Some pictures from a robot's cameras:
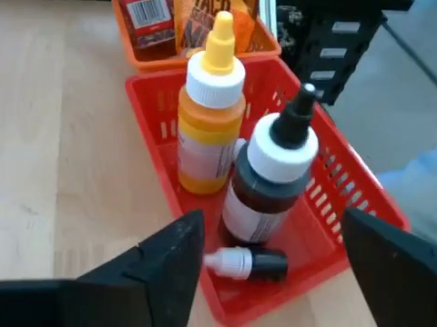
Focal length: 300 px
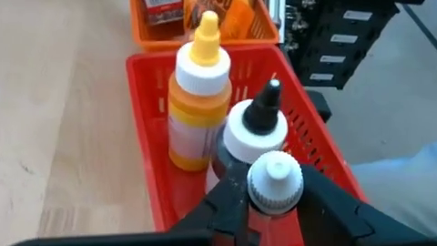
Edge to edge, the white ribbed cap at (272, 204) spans 17 millimeters.
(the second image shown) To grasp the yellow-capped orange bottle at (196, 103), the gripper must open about 34 millimeters.
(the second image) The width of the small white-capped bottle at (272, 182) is 17 millimeters.
